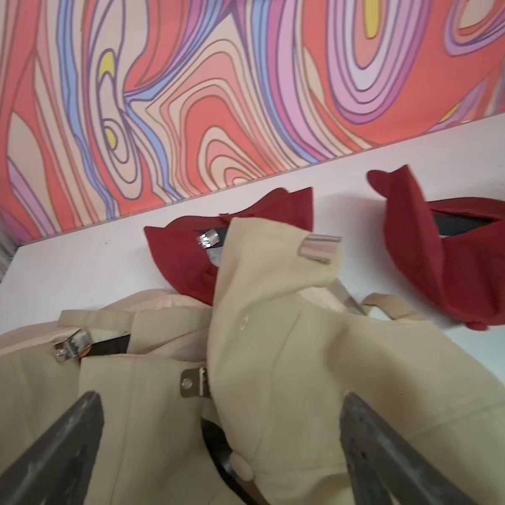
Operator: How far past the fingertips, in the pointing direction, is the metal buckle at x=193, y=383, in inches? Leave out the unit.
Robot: 3.1
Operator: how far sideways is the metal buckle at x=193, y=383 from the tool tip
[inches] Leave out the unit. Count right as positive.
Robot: -0.6
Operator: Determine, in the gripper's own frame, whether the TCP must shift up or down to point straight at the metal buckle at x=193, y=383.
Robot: down
